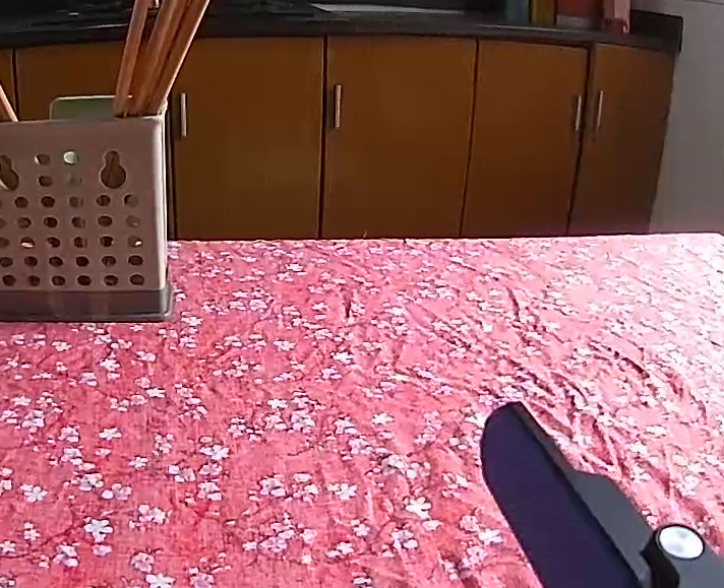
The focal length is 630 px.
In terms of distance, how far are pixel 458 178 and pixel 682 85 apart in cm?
87.0

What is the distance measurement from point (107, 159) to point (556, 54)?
1.605 meters

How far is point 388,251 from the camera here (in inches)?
22.45

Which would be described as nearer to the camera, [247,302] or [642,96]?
[247,302]

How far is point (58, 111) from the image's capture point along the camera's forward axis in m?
0.390

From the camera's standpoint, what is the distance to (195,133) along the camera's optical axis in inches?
58.40

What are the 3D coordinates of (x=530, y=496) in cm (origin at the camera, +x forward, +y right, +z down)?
(10.1, 3.0, 3.4)

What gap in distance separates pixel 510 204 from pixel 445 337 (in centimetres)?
148.5

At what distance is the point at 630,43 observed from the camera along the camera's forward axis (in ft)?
5.628

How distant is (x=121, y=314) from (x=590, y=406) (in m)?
0.320

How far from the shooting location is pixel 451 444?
338mm

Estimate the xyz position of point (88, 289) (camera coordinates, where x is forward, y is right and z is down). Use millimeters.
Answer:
(401, -185, -1)

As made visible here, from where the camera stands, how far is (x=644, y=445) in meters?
0.343

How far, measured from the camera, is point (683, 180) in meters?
1.860

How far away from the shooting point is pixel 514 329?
460 mm

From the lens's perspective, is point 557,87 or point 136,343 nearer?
point 136,343

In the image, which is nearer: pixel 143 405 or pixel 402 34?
pixel 143 405

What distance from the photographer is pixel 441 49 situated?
1564 millimetres

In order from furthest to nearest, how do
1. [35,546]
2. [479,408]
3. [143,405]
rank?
[479,408] → [143,405] → [35,546]

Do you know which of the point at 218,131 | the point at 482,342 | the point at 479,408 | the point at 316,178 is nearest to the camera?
the point at 479,408

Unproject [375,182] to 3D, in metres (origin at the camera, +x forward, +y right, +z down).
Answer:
(1.689, 0.041, -0.300)

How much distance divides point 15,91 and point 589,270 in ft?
4.425

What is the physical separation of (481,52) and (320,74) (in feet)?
1.494
